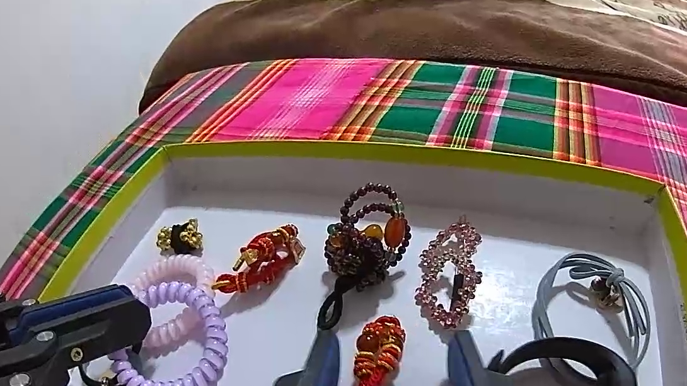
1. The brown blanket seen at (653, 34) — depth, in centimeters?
~53cm
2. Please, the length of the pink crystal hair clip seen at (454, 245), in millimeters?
~44mm
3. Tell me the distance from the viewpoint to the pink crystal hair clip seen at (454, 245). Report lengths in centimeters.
~16cm
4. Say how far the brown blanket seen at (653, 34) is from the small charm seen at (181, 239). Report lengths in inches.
~32in
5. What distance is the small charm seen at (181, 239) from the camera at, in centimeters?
~18cm
